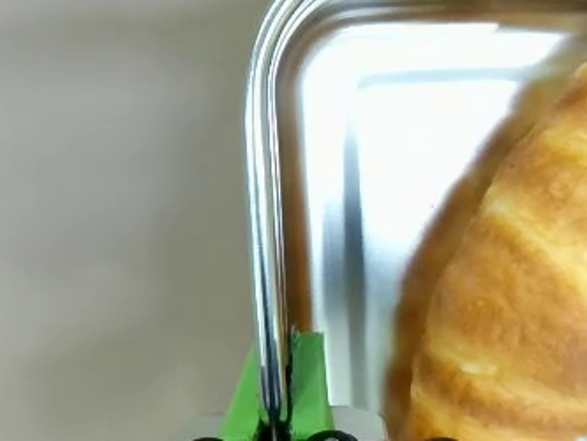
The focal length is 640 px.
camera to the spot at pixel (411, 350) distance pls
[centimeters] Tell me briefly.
In camera coordinates, the spot at pixel (411, 350) has a depth of 17.4 cm.

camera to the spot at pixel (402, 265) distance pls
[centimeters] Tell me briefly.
In camera coordinates, the spot at pixel (402, 265) has a depth of 16.9 cm.

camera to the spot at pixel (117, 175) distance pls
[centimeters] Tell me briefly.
In camera coordinates, the spot at pixel (117, 175) has a depth of 16.3 cm.

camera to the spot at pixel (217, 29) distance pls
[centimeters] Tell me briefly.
In camera coordinates, the spot at pixel (217, 29) has a depth of 15.8 cm.

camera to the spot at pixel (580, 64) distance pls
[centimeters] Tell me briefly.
In camera coordinates, the spot at pixel (580, 64) has a depth of 15.7 cm.

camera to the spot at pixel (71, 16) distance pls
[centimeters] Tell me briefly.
In camera coordinates, the spot at pixel (71, 16) has a depth of 15.3 cm.

